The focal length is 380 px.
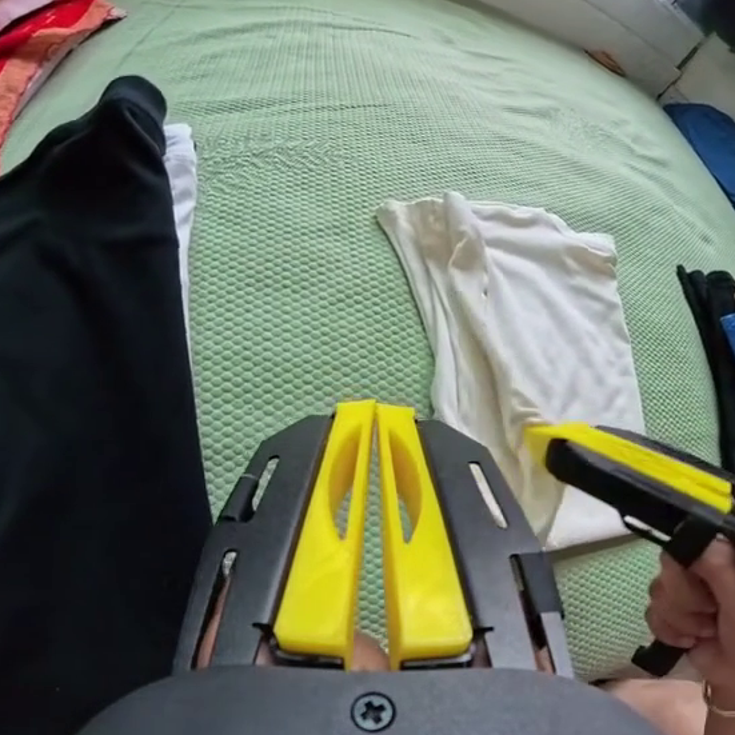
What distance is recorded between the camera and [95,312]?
167 millimetres

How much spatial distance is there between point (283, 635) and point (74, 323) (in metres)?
0.194

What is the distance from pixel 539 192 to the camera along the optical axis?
16.02 inches

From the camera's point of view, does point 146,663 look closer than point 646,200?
Yes

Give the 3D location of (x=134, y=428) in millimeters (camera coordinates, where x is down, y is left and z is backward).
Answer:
(27, 115, -162)

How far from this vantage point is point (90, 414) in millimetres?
158

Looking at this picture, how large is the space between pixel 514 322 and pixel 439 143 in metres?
0.240

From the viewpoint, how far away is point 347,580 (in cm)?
6.6

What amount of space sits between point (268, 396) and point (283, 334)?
4.5cm

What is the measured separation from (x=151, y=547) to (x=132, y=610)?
0.123ft

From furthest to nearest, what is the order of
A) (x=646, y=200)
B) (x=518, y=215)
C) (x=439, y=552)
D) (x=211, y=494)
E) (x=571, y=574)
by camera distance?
(x=646, y=200) → (x=518, y=215) → (x=571, y=574) → (x=211, y=494) → (x=439, y=552)

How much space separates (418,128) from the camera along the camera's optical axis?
1.303 ft

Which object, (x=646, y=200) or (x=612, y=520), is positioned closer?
(x=612, y=520)

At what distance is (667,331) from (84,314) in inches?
22.15

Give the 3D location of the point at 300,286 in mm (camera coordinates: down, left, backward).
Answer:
(-61, 49, -274)

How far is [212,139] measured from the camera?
323 millimetres

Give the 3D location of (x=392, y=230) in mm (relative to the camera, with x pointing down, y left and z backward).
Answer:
(-119, -21, -315)

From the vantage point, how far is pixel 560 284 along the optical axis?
0.351m

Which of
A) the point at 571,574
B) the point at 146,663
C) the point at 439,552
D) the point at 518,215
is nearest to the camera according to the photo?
the point at 439,552

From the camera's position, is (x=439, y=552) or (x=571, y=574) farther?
(x=571, y=574)

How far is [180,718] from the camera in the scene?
1.41 inches

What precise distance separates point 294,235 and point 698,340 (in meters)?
0.520

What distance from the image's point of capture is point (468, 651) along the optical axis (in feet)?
0.178
